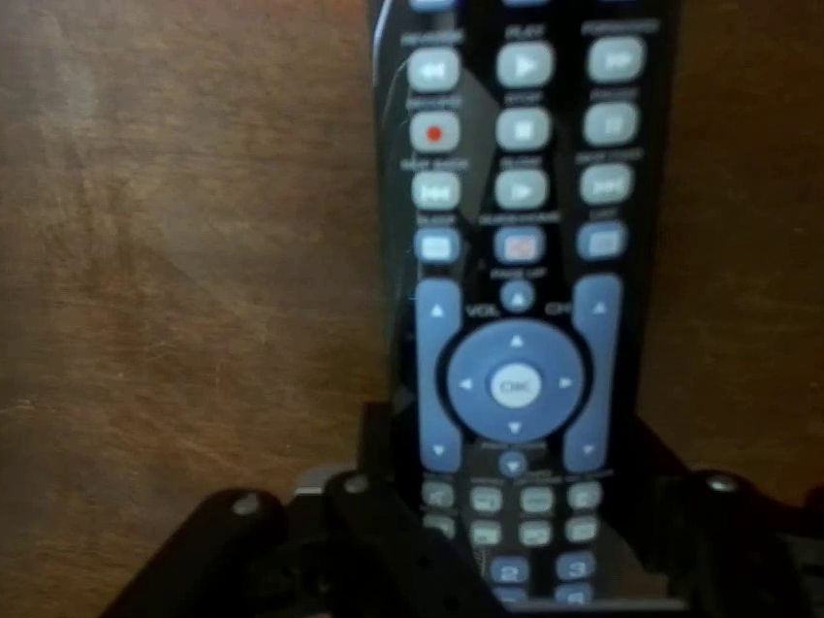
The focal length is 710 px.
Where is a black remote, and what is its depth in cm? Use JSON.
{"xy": [522, 83], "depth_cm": 11.4}
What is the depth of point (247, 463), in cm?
20.3
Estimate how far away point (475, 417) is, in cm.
13.8
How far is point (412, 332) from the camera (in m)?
0.134
